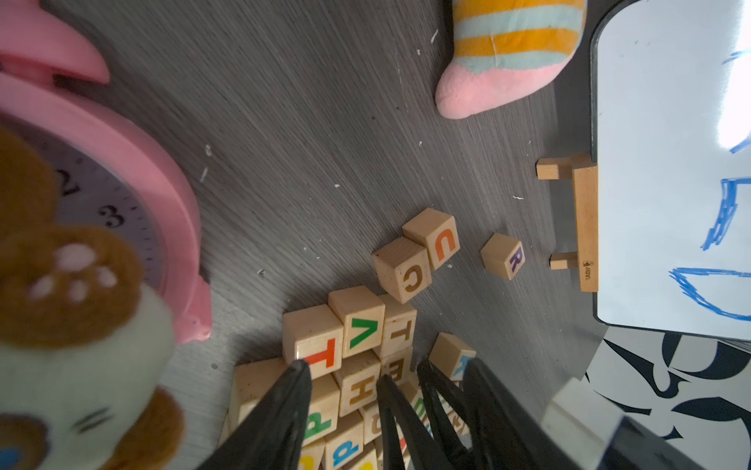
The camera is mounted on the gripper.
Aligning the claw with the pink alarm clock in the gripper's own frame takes 76 mm left and 56 mm up.
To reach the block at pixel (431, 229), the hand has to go right.
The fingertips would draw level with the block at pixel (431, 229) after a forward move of 103 mm.
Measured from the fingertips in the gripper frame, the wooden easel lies 190 mm right, 20 mm up and 191 mm forward.
